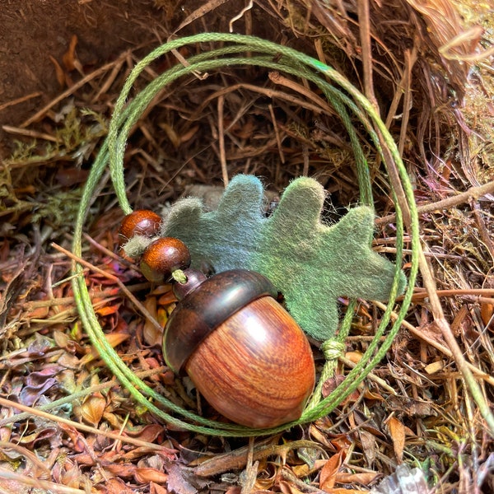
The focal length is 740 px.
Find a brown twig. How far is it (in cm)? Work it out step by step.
Position in the image: (114, 281)
Edge pixels: (53, 242), (162, 327)
Apparent span = √((162 - 53)² + (327 - 242)²) = 138 px
Real span ≈ 3.6 cm
Distance from the camera = focal length × real span / apparent span = 740 × 3.6 / 138 = 19.3 cm
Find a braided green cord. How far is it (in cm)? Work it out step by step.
Position in the image: (119, 184)
Edge pixels: (241, 36), (241, 435)
Apparent span = 435 - 36 = 399 px
Real span ≈ 9.9 cm
Distance from the camera = focal length × real span / apparent span = 740 × 9.9 / 399 = 18.4 cm
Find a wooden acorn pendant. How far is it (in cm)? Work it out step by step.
Position in the image: (229, 335)
Edge pixels: (130, 215), (298, 417)
Apparent span = √((298 - 130)² + (417 - 215)²) = 263 px
Real span ≈ 5.9 cm
Distance from the camera = focal length × real span / apparent span = 740 × 5.9 / 263 = 16.6 cm
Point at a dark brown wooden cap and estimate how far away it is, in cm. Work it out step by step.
Position in the image: (210, 311)
Edge pixels: (163, 351), (258, 272)
Apparent span = √((258 - 163)² + (351 - 272)²) = 124 px
Real span ≈ 2.8 cm
Distance from the camera = focal length × real span / apparent span = 740 × 2.8 / 124 = 16.7 cm
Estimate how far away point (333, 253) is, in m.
0.18
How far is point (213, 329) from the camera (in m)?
0.17
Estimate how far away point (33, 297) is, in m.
0.20
